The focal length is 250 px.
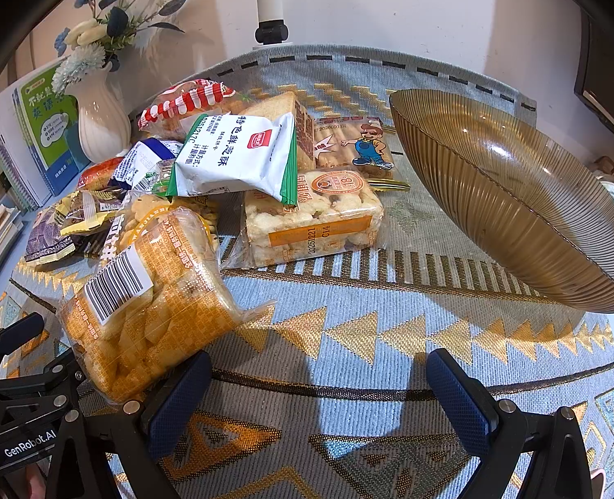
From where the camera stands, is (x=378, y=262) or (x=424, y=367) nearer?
(x=424, y=367)

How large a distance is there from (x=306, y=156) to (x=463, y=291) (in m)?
0.13

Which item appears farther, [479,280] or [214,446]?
[479,280]

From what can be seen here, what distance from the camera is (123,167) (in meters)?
0.18

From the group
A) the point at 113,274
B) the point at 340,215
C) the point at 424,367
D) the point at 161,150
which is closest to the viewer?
the point at 113,274

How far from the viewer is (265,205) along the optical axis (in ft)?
0.42

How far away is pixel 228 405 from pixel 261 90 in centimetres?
29.1

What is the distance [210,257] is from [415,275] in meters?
0.11

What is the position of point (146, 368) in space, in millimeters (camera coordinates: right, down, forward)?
(-60, 42, 72)

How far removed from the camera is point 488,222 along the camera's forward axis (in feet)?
0.29

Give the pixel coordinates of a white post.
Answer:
(269,14)

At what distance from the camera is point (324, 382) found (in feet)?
0.32

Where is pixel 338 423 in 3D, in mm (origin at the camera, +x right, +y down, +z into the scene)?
(13, 71, 86)

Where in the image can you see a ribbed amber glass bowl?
[519,203]

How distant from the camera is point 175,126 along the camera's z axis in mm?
183

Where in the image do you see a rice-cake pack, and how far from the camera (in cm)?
(314,218), 12.5 cm

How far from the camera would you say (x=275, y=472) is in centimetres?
7.1

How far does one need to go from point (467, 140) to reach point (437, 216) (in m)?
0.14

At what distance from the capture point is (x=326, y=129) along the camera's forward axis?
190mm

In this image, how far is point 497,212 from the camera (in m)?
0.08
